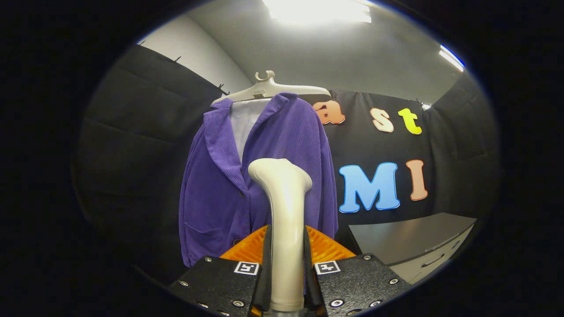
depth of the garment steamer located at 285,206: 137mm.
the spot at 228,115 depth: 337mm.
the spot at 306,149 depth value: 276mm.
viewer distance to the spot at 196,90: 812mm.
depth to the spot at 199,184: 292mm.
the spot at 343,69 depth value: 1896mm.
